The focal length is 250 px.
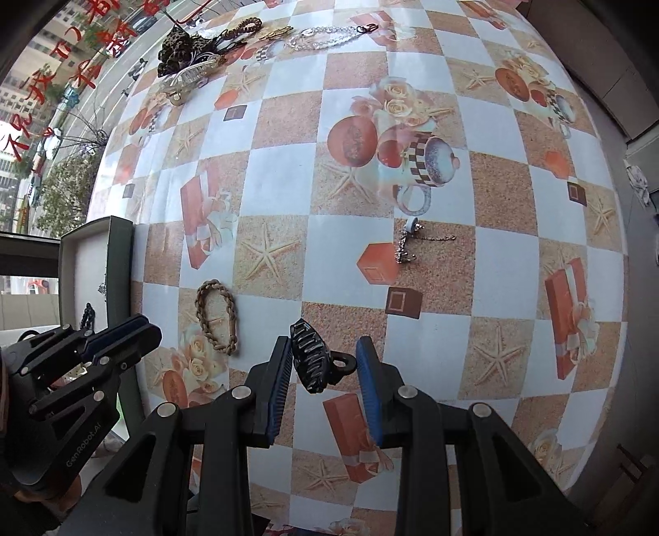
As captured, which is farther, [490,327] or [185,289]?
[185,289]

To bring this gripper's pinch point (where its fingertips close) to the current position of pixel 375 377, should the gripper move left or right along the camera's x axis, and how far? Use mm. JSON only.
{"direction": "right", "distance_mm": 18}

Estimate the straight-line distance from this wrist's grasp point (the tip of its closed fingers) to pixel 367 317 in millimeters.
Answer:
64

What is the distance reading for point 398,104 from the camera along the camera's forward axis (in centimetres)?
18.1

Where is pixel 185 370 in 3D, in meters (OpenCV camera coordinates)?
(-0.142, 0.092, 0.221)

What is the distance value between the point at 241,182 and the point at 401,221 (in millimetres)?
144

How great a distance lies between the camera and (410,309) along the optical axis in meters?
0.177

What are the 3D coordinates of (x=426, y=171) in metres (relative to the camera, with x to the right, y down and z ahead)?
(0.082, -0.087, 0.175)

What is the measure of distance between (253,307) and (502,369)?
21.2 cm

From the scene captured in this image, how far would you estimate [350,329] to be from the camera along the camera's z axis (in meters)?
0.186

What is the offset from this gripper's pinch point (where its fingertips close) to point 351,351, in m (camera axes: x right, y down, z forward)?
(0.020, 0.016, 0.055)

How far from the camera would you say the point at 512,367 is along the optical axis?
0.154m

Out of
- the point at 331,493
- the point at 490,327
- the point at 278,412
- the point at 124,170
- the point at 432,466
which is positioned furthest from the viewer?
the point at 124,170

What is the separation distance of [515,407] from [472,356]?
0.235ft

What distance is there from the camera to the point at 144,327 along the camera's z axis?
0.451 feet

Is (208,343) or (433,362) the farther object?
(208,343)

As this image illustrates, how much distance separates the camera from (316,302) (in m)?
0.192

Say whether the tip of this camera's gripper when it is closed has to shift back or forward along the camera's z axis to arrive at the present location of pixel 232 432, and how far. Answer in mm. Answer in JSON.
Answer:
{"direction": "back", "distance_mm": 70}

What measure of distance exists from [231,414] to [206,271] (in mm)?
177

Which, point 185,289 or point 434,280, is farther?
point 185,289

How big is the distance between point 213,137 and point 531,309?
13.56 inches

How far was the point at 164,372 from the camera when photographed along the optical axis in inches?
9.02

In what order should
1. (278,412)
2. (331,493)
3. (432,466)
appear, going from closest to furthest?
(432,466), (278,412), (331,493)

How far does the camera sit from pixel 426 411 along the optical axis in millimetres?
66

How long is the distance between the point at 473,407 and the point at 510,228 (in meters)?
0.160

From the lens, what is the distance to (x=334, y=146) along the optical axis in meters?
0.193

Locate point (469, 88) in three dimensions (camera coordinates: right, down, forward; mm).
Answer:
(145, -190, 163)
